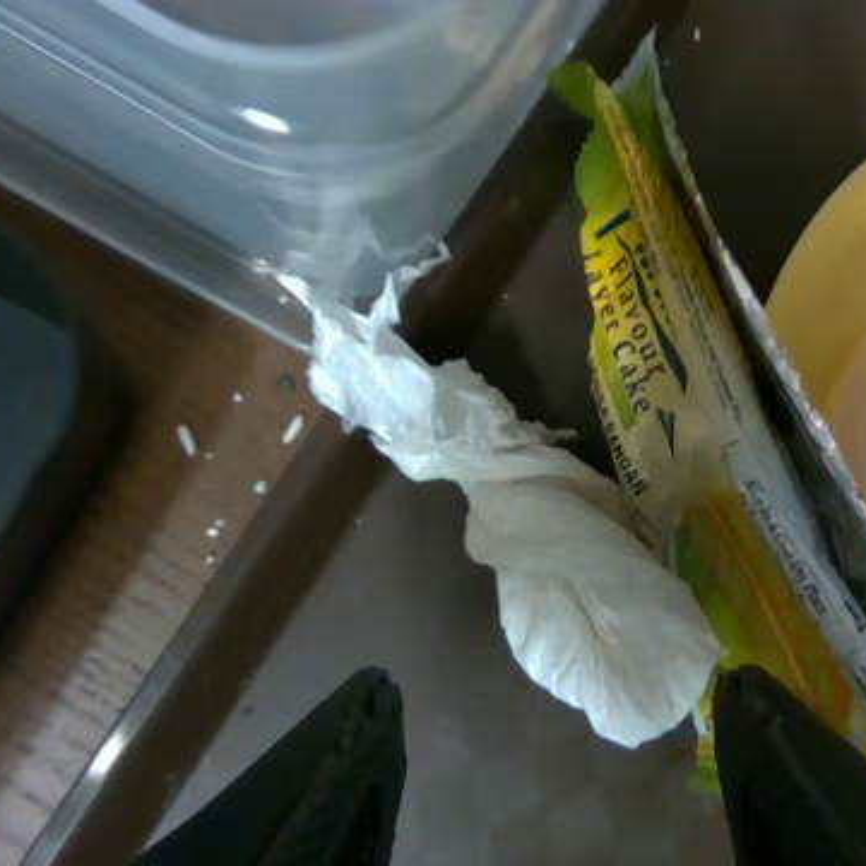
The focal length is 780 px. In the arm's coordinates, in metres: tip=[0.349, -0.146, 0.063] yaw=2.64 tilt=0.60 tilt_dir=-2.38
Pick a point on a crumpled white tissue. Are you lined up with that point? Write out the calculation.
Crumpled white tissue: at (525, 554)
Where the gripper would land if lowered straight down: (479, 632)
Error right in the picture ~ 0.004 m
Error up in the picture ~ 0.018 m
Picture right, in the arm's axes = (cos(yaw), sin(yaw)) = (cos(2.64), sin(2.64)) = (-0.877, 0.481)
Picture up, in the arm's axes = (-sin(yaw), cos(yaw)) = (-0.481, -0.877)
Move = error right * picture right + error up * picture up = 0.004 * (-0.877, 0.481) + 0.018 * (-0.481, -0.877) = (-0.012, -0.014) m
Goal = tip + move = (0.349, -0.146) + (-0.012, -0.014) = (0.337, -0.160) m
Distance to move = sqrt((-0.012)**2 + (-0.014)**2) = 0.018 m
Lined up (within 0.02 m)? 0.018 < 0.02, so yes
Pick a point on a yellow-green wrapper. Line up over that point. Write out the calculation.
Yellow-green wrapper: at (679, 434)
Where the gripper would land if lowered straight down: (479, 632)
Error right in the picture ~ 0.032 m
Error up in the picture ~ 0.039 m
Picture right, in the arm's axes = (cos(yaw), sin(yaw)) = (cos(2.64), sin(2.64)) = (-0.877, 0.481)
Picture up, in the arm's axes = (-sin(yaw), cos(yaw)) = (-0.481, -0.877)
Move = error right * picture right + error up * picture up = 0.032 * (-0.877, 0.481) + 0.039 * (-0.481, -0.877) = (-0.047, -0.019) m
Goal = tip + move = (0.349, -0.146) + (-0.047, -0.019) = (0.302, -0.165) m
Distance to move = sqrt((-0.047)**2 + (-0.019)**2) = 0.051 m
Lined up to begin with (within 0.02 m)? 0.051 >= 0.02, so no
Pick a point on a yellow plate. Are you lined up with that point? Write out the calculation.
Yellow plate: at (847, 241)
Where the gripper would land if lowered straight down: (479, 632)
Error right in the picture ~ 0.076 m
Error up in the picture ~ 0.084 m
Picture right, in the arm's axes = (cos(yaw), sin(yaw)) = (cos(2.64), sin(2.64)) = (-0.877, 0.481)
Picture up, in the arm's axes = (-sin(yaw), cos(yaw)) = (-0.481, -0.877)
Move = error right * picture right + error up * picture up = 0.076 * (-0.877, 0.481) + 0.084 * (-0.481, -0.877) = (-0.107, -0.037) m
Goal = tip + move = (0.349, -0.146) + (-0.107, -0.037) = (0.242, -0.183) m
Distance to move = sqrt((-0.107)**2 + (-0.037)**2) = 0.113 m
Lined up (within 0.02 m)? 0.113 >= 0.02, so no
